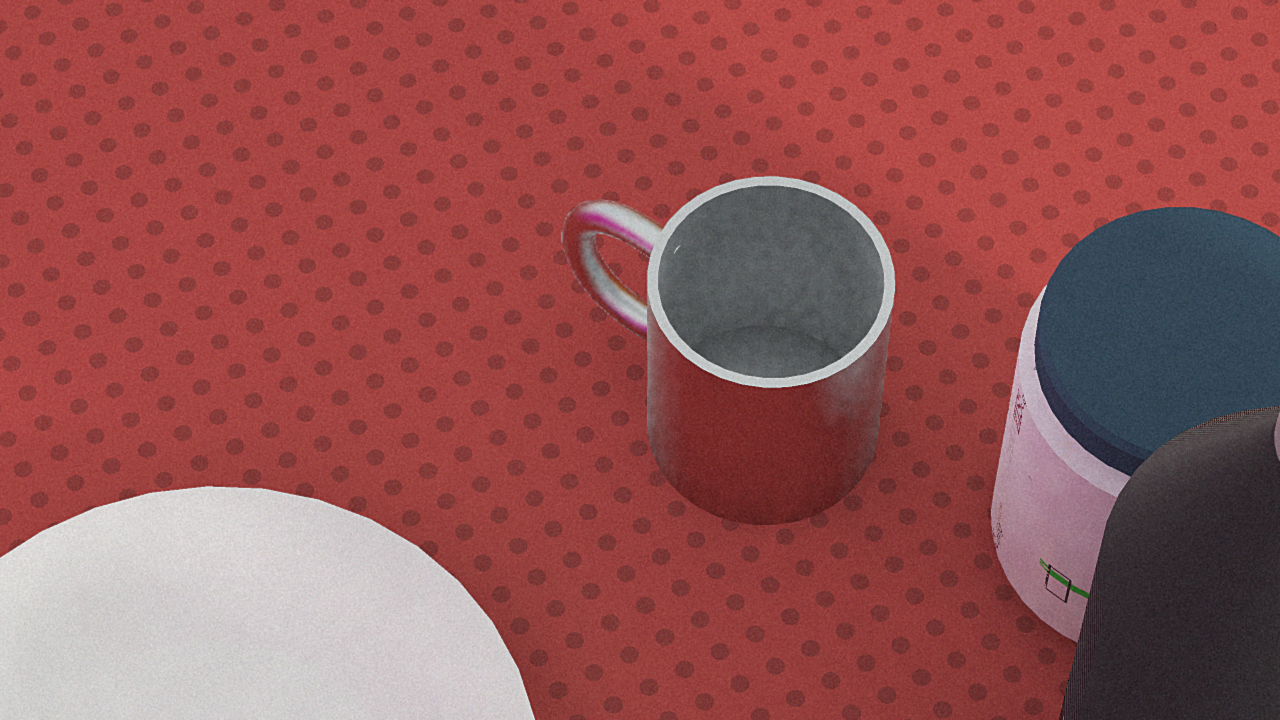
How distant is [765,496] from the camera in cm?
103.8

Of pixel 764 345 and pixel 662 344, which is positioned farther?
pixel 764 345

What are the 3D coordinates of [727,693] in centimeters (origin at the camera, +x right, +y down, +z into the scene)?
(2.5, 9.6, 102.6)

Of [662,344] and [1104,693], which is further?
[662,344]

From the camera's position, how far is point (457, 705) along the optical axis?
3.310 ft

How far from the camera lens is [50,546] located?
1026 millimetres

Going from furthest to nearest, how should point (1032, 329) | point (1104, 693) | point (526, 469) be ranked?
point (526, 469), point (1032, 329), point (1104, 693)

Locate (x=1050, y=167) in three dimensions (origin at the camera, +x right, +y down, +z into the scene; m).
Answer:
(0.129, -0.060, 1.118)

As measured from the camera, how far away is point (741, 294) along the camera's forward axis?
1.067 metres

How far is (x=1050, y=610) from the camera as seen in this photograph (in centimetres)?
102.3

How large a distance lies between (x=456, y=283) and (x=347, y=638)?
12.9 cm

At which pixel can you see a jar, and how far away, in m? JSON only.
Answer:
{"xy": [1126, 382], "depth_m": 0.945}

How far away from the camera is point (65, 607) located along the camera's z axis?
102.5 cm

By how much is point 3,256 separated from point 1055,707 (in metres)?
0.351

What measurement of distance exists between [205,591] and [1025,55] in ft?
1.040

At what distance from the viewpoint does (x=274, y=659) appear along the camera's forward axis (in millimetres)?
1027

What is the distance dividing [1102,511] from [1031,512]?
37mm

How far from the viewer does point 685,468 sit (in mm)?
1043
